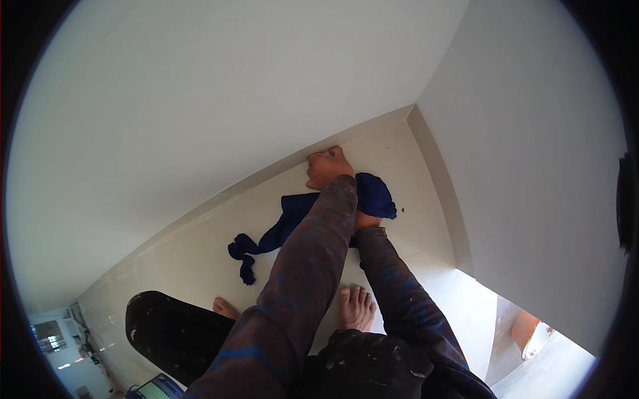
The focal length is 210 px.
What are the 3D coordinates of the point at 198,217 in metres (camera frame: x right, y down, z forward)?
(-0.386, 0.041, 0.566)

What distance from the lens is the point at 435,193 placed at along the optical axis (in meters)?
0.49

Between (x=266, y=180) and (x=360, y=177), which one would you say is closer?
(x=360, y=177)

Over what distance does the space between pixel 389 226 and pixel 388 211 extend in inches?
2.05

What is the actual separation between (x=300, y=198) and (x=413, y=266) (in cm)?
35.1

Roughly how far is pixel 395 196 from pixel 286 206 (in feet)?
0.92

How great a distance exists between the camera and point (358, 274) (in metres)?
0.54

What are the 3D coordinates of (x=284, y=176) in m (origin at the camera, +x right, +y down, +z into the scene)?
(-0.090, -0.069, 0.507)

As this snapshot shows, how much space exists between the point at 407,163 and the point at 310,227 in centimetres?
34.9

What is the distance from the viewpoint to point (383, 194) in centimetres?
47.0

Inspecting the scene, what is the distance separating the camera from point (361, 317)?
0.47 metres

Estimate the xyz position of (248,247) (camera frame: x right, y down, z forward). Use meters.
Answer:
(-0.203, 0.119, 0.537)

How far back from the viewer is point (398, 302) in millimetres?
328

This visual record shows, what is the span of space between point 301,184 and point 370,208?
17.8cm

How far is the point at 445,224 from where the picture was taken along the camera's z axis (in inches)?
18.90

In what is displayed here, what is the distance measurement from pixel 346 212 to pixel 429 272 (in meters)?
0.34

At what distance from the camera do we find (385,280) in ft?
1.22

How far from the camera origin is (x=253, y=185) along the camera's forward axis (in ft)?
1.73

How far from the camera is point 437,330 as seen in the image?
24.9 centimetres
